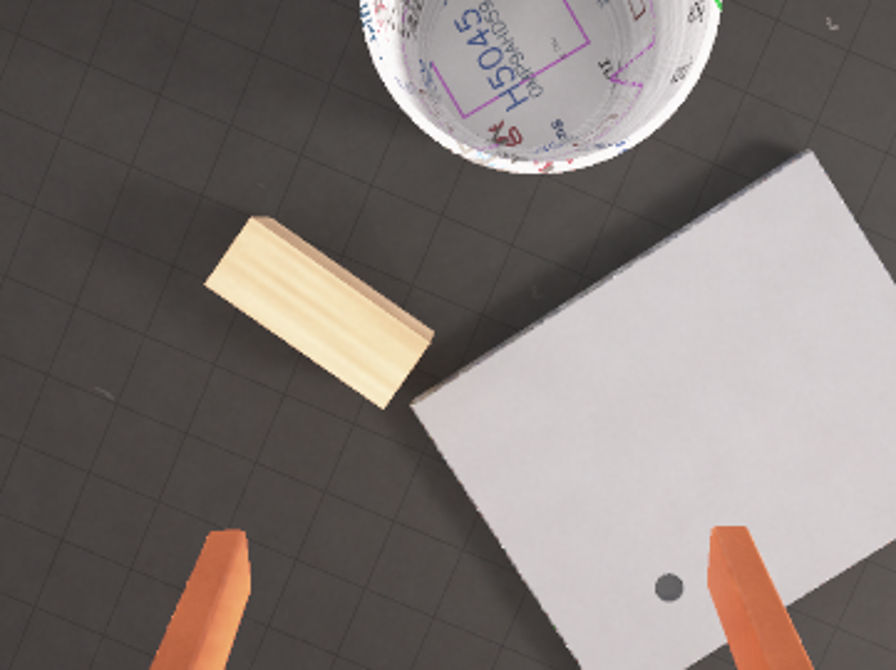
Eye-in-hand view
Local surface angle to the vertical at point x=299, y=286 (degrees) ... 90
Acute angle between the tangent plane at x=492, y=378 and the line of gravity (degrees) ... 90
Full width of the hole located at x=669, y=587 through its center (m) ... 0.008
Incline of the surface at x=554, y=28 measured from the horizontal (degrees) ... 0
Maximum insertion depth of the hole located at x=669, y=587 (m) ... 0.005
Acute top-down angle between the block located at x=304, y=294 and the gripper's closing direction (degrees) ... 36
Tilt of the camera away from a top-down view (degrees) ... 7
